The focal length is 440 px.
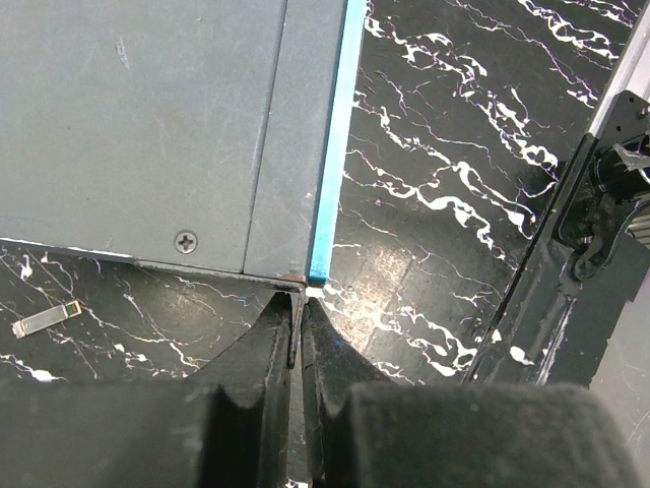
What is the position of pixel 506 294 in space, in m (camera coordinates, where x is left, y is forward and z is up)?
(-0.188, 0.465, -0.052)

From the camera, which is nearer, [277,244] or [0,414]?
[0,414]

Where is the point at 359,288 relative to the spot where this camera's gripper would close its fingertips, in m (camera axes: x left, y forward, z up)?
(-0.043, 0.288, -0.024)

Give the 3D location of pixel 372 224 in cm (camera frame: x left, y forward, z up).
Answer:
(-4.7, 44.8, 2.0)

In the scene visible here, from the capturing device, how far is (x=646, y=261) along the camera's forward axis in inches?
19.69

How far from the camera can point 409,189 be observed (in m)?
0.460

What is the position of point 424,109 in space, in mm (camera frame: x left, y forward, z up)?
(-105, 475, 143)

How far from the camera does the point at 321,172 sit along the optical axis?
10.7cm

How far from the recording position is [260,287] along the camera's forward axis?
41.8 cm

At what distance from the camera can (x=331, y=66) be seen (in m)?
0.110

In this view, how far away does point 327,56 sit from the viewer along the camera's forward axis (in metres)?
0.110

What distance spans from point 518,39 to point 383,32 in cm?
15.9

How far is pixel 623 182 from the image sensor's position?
46.2 cm

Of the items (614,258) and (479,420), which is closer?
(479,420)

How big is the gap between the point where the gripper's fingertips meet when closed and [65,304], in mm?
327

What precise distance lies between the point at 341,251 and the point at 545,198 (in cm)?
23.5

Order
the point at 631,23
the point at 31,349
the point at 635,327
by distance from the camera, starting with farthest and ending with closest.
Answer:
the point at 631,23
the point at 635,327
the point at 31,349

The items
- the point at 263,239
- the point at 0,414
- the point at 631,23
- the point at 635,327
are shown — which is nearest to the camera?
the point at 0,414

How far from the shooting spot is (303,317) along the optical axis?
4.73 inches

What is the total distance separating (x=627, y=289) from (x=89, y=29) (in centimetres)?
55.6

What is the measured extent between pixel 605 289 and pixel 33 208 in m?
0.539

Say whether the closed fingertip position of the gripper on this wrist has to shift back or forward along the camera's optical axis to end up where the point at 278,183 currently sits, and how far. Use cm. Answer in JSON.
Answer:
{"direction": "back", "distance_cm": 4.4}

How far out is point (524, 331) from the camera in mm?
464

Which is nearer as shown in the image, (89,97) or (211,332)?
(89,97)

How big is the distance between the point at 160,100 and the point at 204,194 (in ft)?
0.086

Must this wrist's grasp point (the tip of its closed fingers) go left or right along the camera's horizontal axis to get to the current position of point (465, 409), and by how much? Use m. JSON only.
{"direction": "right", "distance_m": 0.021}

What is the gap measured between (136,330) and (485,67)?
18.00 inches
